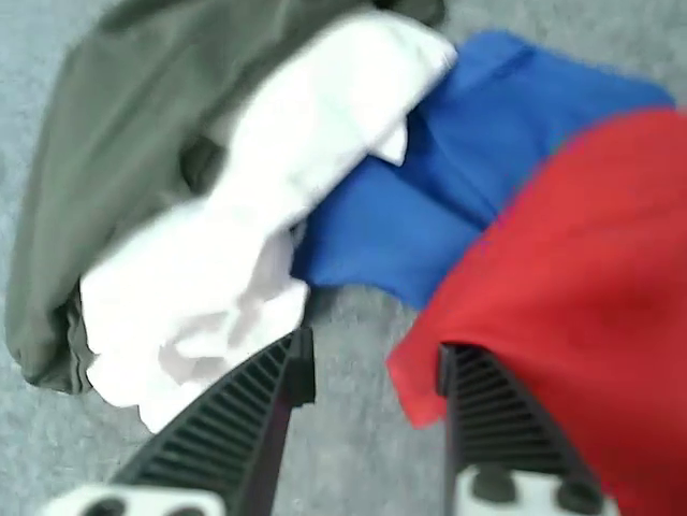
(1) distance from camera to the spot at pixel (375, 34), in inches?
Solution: 9.0 inches
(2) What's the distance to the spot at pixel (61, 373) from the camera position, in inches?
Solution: 10.0 inches
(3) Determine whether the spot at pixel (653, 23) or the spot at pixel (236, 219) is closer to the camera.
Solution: the spot at pixel (236, 219)
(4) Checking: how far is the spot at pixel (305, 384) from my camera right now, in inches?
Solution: 4.8 inches
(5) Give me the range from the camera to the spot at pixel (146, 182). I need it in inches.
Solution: 8.0 inches
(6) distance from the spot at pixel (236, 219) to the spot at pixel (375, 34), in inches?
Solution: 4.4 inches
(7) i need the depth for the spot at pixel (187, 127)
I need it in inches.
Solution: 8.0 inches
